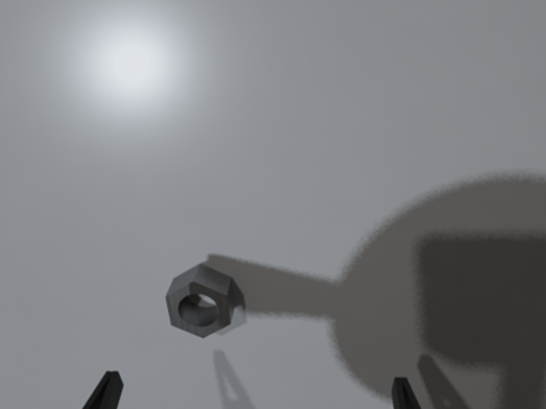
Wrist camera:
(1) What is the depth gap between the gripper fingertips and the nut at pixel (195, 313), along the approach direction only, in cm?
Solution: 3.6 centimeters.
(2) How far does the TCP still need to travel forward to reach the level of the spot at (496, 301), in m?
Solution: 0.040 meters.
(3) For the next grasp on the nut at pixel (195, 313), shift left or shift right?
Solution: Left.
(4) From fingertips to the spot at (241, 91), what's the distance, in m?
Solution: 0.076 meters.
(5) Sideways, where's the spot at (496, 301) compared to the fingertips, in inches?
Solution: Right: 2.9 inches.
